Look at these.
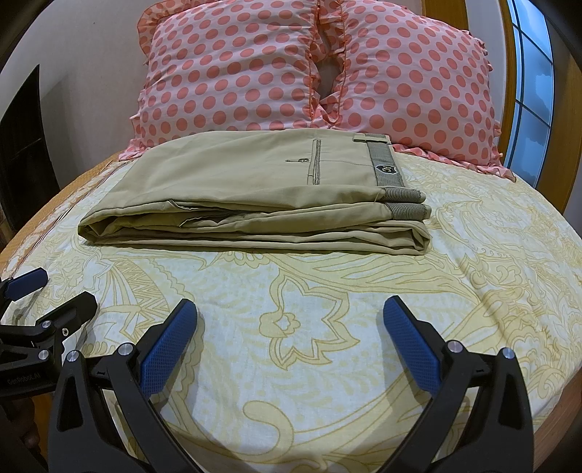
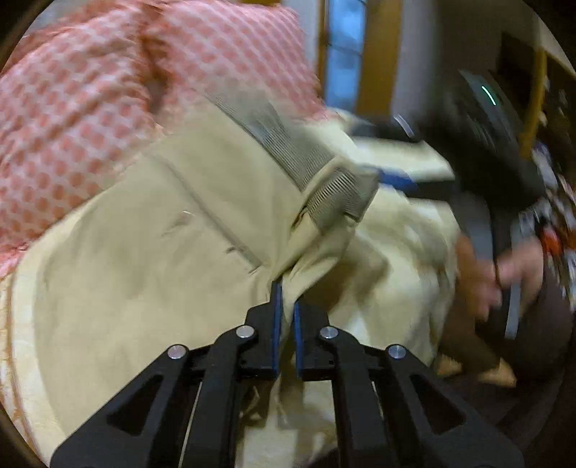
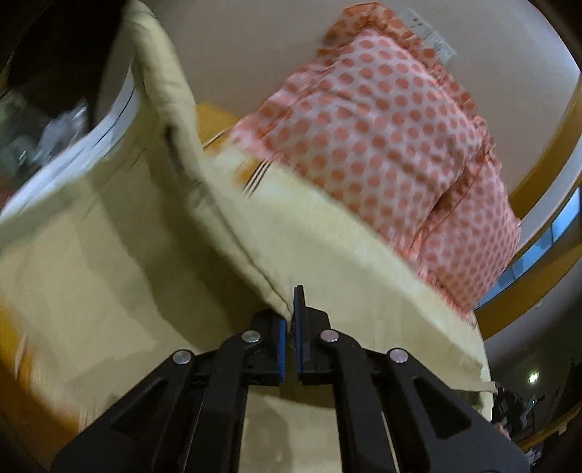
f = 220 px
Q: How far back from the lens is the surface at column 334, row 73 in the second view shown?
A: ~1.143 metres
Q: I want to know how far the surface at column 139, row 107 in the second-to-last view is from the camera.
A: ~0.310 metres
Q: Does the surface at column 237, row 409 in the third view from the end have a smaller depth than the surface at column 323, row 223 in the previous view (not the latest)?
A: Yes
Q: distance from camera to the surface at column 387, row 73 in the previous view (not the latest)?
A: ~1.047 metres
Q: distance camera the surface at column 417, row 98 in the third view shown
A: ~0.347 metres
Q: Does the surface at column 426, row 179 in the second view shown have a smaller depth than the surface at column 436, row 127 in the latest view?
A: Yes
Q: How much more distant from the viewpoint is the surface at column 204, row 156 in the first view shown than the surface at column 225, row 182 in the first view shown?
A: ~0.069 metres
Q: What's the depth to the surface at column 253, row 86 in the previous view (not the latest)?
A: ~0.398 metres
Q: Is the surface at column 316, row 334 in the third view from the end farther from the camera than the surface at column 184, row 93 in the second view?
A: No
